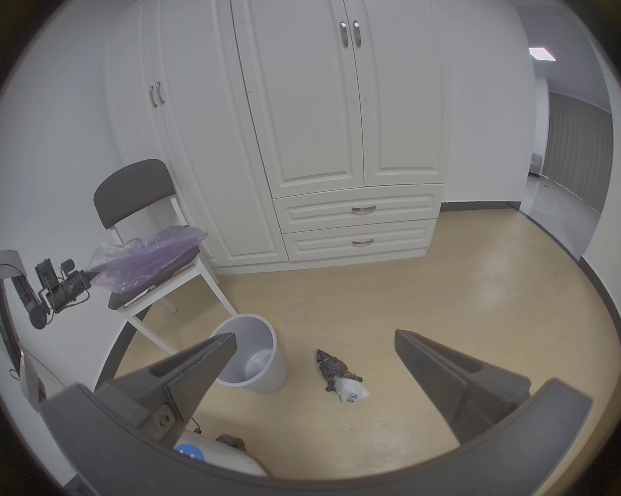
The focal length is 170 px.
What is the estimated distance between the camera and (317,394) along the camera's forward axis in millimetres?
480

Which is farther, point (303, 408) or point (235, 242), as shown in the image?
point (235, 242)

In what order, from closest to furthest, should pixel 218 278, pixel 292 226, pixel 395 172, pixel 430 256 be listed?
pixel 395 172 < pixel 292 226 < pixel 430 256 < pixel 218 278

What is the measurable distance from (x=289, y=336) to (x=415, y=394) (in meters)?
0.529

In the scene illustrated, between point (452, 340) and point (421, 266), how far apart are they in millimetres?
438

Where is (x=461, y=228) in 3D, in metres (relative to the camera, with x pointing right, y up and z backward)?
(1.173, 0.151, -1.069)

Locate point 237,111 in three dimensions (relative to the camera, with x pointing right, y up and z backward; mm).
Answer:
(-274, 510, -512)

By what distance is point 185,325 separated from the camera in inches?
30.03

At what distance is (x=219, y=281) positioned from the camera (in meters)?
1.017

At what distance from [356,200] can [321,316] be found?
0.531m

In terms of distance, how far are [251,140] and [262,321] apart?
65.1 centimetres

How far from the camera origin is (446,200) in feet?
4.047

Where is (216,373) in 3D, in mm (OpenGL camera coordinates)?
(-48, -64, -69)

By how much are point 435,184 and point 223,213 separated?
3.294ft

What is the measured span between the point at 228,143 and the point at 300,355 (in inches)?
34.76

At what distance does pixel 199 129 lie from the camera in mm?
540

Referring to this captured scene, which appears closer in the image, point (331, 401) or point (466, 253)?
point (331, 401)

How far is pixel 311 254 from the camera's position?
0.917 meters

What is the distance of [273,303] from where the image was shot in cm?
83.6

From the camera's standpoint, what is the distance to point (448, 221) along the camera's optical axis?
1185 millimetres

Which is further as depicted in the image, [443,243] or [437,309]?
[443,243]

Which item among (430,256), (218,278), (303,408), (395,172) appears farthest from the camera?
(218,278)

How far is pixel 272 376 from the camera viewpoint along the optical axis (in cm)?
41.5
